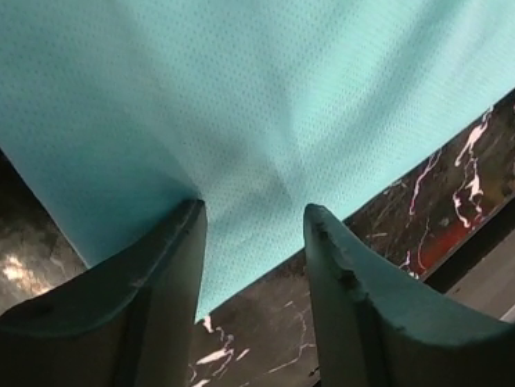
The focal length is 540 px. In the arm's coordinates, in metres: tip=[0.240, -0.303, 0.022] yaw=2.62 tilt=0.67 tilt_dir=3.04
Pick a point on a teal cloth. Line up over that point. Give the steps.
Teal cloth: at (247, 11)
Going straight down, the gripper lands at: (241, 211)
Gap right in the picture: about -0.001 m
Gap up in the picture: about 0.060 m
Picture right, in the arm's axes = (cos(yaw), sin(yaw)) = (cos(2.62), sin(2.62)) = (-0.867, 0.498)
Picture up, in the arm's axes = (-sin(yaw), cos(yaw)) = (-0.498, -0.867)
Move = gap right * picture right + gap up * picture up = -0.001 * (-0.867, 0.498) + 0.060 * (-0.498, -0.867) = (-0.029, -0.053) m
Goal = tip + move = (0.240, -0.303) + (-0.029, -0.053) = (0.211, -0.356) m
Length of the move = sqrt((-0.029)^2 + (-0.053)^2) = 0.060 m
Lined up before the move (within 0.02 m)? 0.060 >= 0.02, so no
